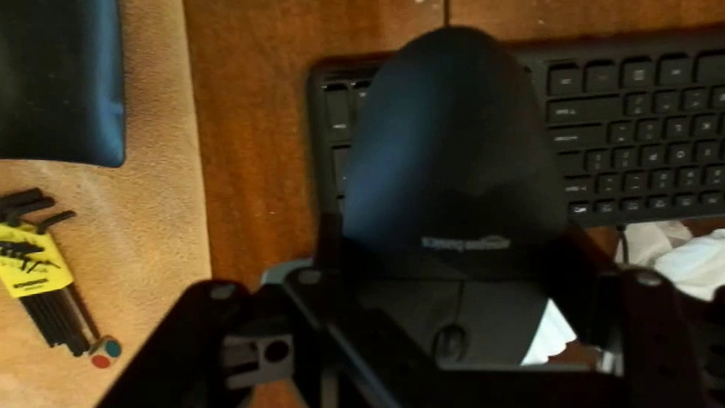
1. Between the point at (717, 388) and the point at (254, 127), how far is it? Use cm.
31.5 centimetres
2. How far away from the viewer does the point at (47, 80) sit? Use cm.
32.2 centimetres
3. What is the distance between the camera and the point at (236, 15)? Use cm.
34.3 centimetres
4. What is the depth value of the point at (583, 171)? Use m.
0.391 metres
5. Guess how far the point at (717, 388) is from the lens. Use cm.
12.1 centimetres
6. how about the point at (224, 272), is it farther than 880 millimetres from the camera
No
